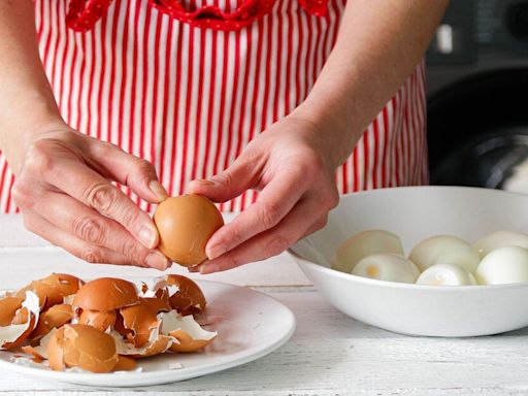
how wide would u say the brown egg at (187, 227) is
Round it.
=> roughly 0.05 m
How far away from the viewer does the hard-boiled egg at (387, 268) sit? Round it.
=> About 1.01 m.
